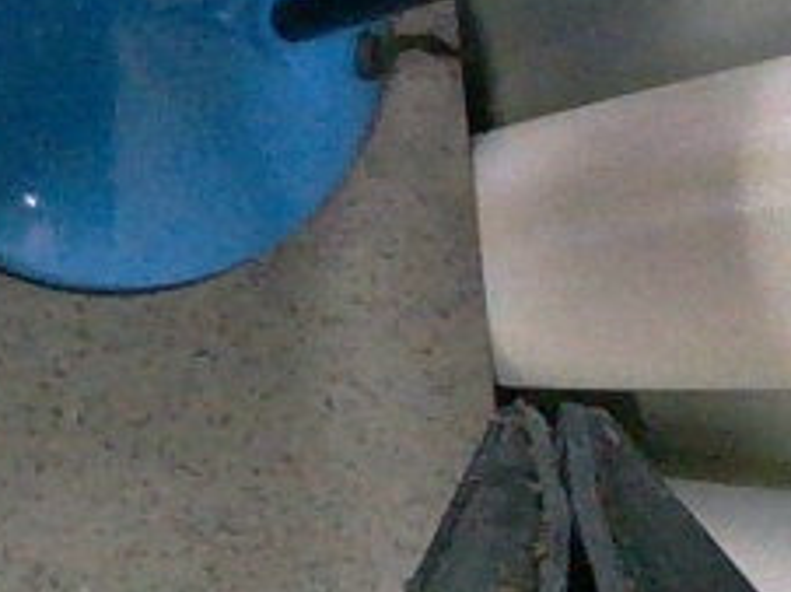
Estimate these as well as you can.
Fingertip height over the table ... 22.9 centimetres
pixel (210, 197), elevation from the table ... 1.6 centimetres
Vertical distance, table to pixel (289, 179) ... 1.6 centimetres
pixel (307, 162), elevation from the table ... 1.7 centimetres
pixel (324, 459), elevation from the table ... 0.0 centimetres
